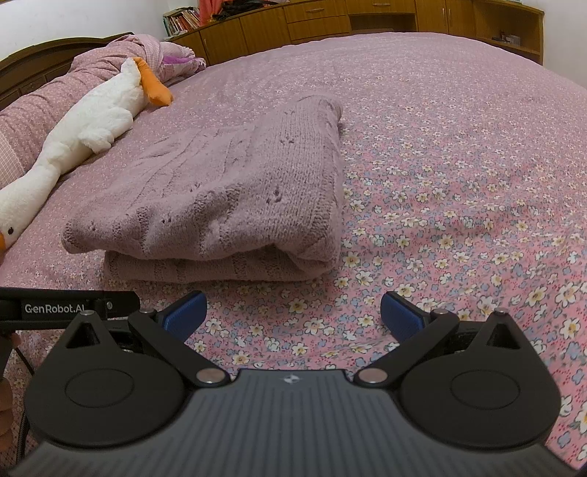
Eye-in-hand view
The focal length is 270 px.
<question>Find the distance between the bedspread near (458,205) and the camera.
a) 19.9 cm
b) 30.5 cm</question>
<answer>a) 19.9 cm</answer>
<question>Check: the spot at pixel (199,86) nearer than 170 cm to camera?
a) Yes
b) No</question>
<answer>a) Yes</answer>
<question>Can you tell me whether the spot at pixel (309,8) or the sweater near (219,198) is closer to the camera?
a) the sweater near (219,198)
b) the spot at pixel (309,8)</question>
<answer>a) the sweater near (219,198)</answer>
